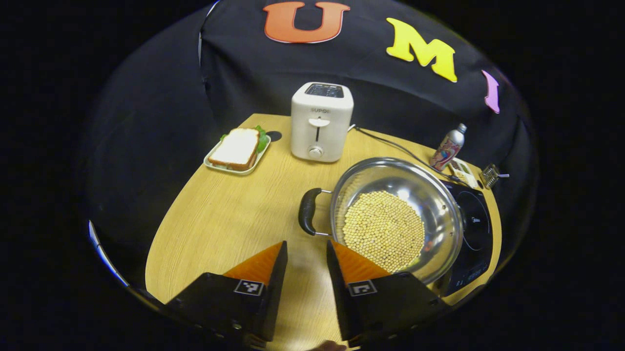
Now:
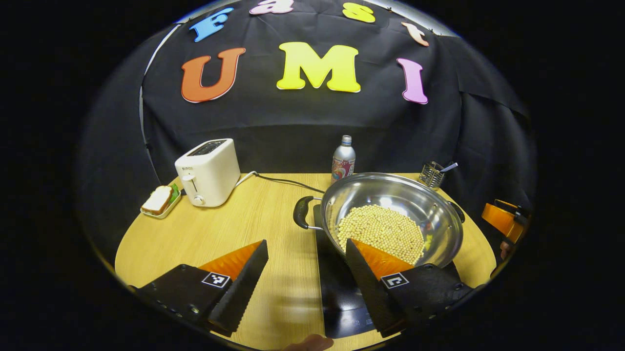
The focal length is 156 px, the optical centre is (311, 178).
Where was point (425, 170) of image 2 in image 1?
[487, 169]
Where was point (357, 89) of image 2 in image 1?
[454, 80]
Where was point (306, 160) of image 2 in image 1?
[398, 126]
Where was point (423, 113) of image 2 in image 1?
[492, 119]
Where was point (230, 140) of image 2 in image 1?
[345, 88]
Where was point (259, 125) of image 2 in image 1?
[364, 80]
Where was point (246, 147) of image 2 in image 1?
hidden
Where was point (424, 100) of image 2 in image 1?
[497, 110]
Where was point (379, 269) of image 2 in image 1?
on the gripper
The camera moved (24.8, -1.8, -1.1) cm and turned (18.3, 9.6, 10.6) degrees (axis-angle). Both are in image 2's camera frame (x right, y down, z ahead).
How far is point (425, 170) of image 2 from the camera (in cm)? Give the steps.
In image 1: (487, 169)
Lens distortion: too large to triangulate
Depth by eye: about 46.7 cm
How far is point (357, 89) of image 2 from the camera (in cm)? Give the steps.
In image 1: (454, 80)
Lens distortion: too large to triangulate
Depth by eye: about 51.3 cm
